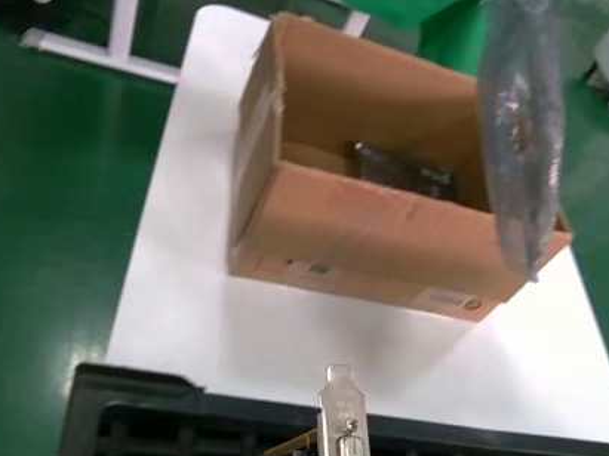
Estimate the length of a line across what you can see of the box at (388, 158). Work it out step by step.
Physical size ~ 28.8 cm
Endpoints: (363, 296), (408, 56)
Size in the image = sqrt((408 - 363)**2 + (296 - 56)**2) = 244 px
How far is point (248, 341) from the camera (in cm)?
56.7
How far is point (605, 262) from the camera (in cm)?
217.7
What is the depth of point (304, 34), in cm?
65.0
